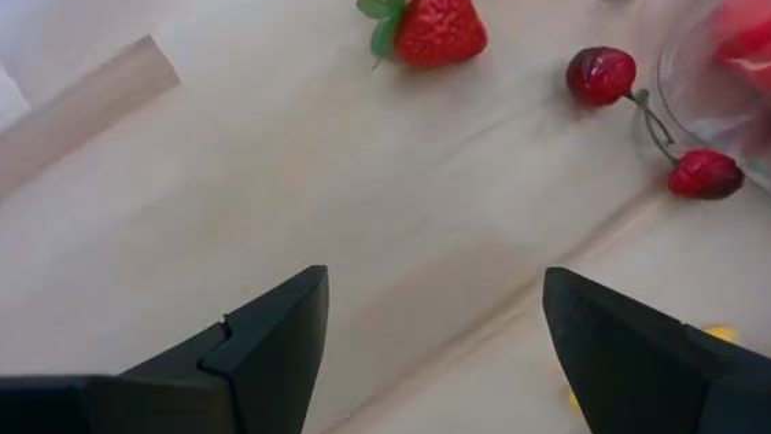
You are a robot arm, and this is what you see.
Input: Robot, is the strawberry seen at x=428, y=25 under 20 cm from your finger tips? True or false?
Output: True.
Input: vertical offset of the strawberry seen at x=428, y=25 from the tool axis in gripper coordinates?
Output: Up: 6.2 cm.
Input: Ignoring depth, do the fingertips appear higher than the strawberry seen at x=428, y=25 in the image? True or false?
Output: False.
